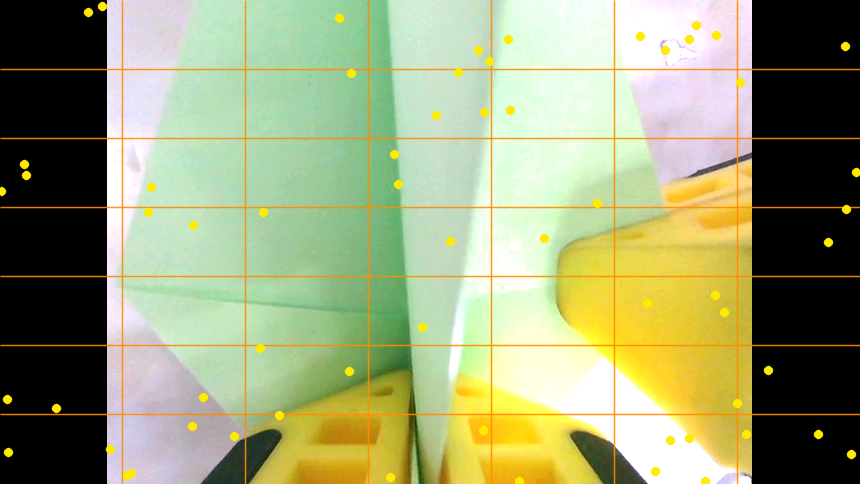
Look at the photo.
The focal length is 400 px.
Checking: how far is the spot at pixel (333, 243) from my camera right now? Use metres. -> Approx. 0.078 m
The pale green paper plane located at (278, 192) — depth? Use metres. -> Approx. 0.072 m
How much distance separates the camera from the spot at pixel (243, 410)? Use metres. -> Approx. 0.081 m
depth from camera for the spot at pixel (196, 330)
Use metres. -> Approx. 0.073 m
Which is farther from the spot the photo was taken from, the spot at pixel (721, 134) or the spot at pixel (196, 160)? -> The spot at pixel (721, 134)
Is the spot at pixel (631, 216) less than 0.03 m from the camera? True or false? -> False
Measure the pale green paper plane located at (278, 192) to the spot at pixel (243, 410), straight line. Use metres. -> Approx. 0.046 m
